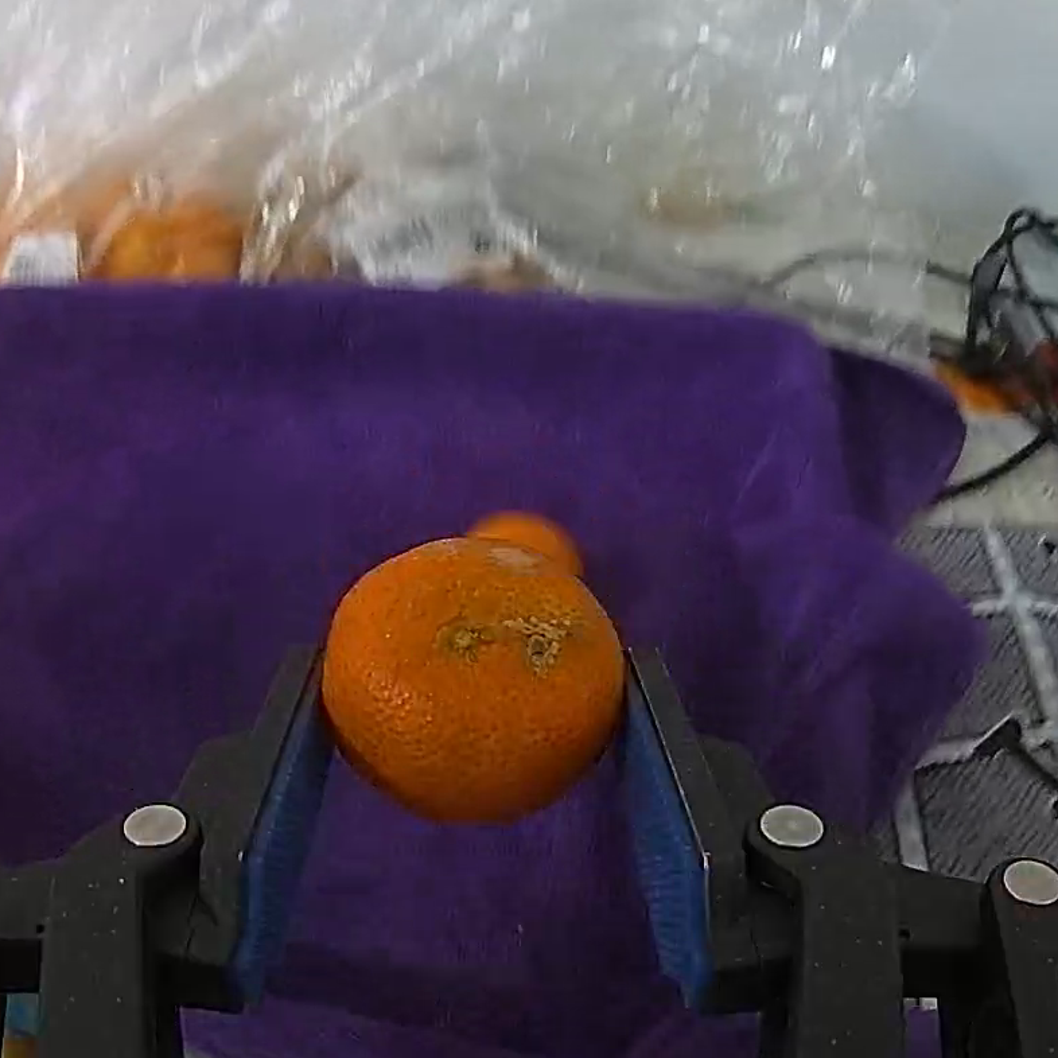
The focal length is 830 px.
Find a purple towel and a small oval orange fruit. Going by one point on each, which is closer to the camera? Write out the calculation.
Purple towel: pixel (137, 491), depth ≈ 24.7 cm
Small oval orange fruit: pixel (467, 661), depth ≈ 10.1 cm
Compare the depths: 10.1 < 24.7
Closer: small oval orange fruit
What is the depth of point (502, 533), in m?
0.184
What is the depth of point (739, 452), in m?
0.219
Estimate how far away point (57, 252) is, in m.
0.319
